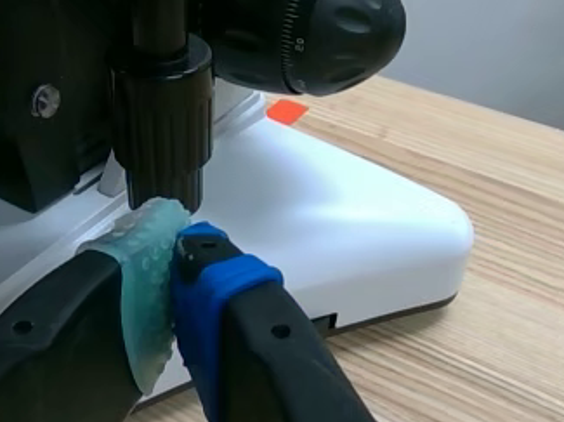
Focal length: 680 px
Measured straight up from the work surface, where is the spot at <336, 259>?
4.4 cm.
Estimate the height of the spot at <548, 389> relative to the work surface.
0.0 cm.
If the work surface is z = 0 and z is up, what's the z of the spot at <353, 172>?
5.3 cm.
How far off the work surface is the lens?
20.9 cm.
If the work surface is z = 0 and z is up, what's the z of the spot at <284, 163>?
5.7 cm.
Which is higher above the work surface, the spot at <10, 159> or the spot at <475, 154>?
The spot at <10, 159>.
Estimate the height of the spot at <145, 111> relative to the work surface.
12.4 cm.
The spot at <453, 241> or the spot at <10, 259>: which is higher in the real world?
The spot at <10, 259>.
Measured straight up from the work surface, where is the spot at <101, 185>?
7.6 cm.
